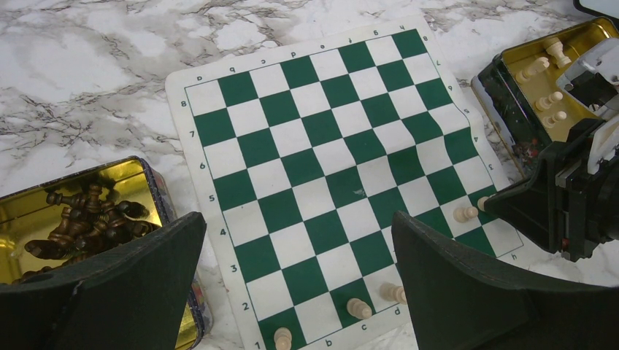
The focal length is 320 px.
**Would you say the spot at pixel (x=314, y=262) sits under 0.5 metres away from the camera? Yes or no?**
yes

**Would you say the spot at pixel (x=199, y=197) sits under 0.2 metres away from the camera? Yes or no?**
no

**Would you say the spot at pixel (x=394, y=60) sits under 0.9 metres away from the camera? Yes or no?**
yes

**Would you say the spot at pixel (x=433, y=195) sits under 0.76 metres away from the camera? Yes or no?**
yes

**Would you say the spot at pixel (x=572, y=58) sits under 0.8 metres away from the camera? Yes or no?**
yes

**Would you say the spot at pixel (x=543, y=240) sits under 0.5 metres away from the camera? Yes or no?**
yes

